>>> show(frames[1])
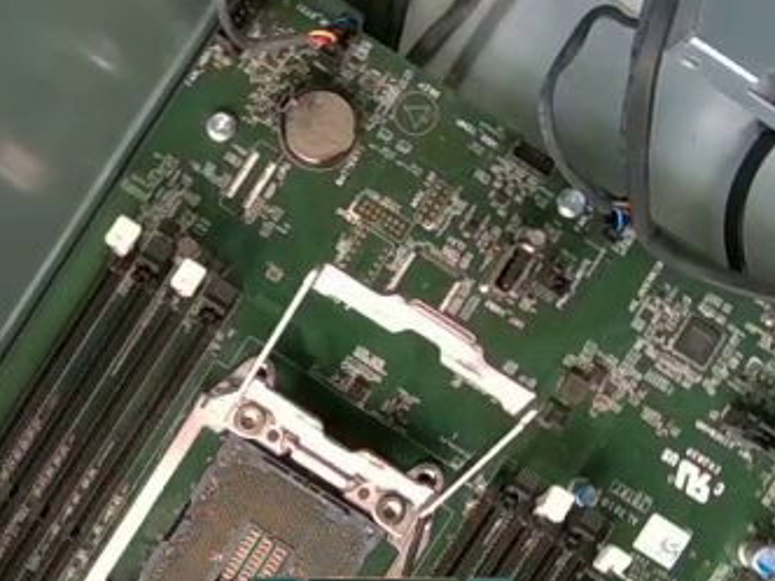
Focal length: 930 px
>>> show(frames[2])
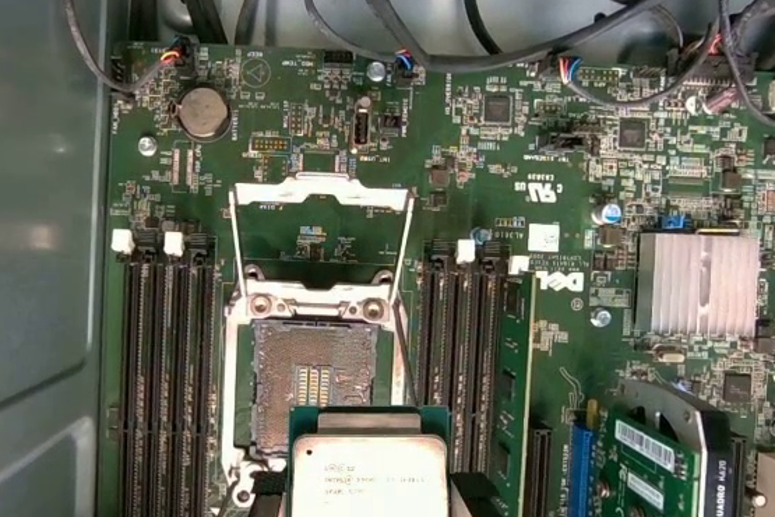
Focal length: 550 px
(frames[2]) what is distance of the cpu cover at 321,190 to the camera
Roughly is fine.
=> Close to 9 in.
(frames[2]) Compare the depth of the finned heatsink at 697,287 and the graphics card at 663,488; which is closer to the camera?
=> Closer: the graphics card
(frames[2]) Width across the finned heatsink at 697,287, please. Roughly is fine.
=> Somewhere near 2 in.
